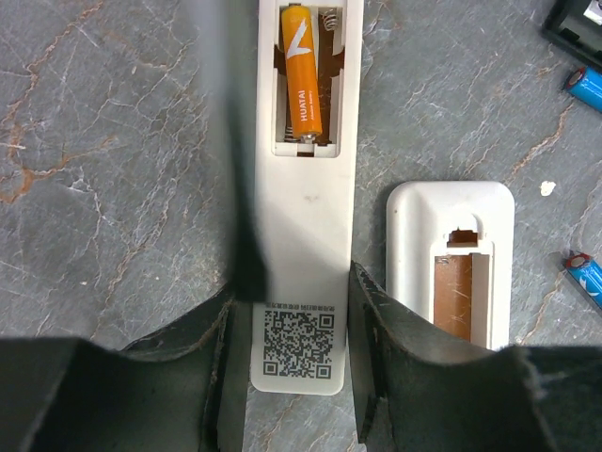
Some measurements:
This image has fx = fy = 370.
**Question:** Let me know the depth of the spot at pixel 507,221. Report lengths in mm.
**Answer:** 139 mm.

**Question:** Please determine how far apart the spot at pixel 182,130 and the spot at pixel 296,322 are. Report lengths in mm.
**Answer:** 87 mm.

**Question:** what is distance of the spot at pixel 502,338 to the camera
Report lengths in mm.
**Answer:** 146 mm.

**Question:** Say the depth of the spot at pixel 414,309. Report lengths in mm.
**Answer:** 141 mm.

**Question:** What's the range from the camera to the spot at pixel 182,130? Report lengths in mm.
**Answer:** 145 mm.

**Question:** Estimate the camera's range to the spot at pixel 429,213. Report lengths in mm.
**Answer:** 136 mm.

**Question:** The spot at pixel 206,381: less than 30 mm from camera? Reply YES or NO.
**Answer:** NO.

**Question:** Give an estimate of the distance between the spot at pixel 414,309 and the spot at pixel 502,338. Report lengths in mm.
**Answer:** 40 mm.

